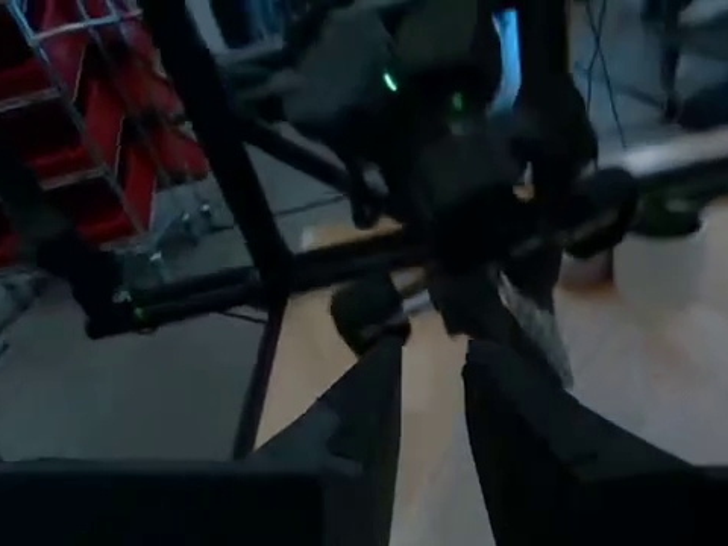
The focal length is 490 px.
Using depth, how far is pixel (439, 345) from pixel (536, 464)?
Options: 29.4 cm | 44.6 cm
44.6 cm
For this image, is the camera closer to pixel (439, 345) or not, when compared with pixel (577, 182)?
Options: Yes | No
No
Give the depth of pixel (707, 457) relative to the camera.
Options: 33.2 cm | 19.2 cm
33.2 cm
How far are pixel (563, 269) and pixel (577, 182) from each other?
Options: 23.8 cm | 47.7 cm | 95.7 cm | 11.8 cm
23.8 cm
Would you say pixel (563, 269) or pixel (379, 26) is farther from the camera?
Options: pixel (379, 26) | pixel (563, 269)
pixel (563, 269)
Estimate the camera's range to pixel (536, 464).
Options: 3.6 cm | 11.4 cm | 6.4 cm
6.4 cm
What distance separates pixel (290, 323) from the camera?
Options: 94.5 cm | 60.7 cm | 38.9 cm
60.7 cm
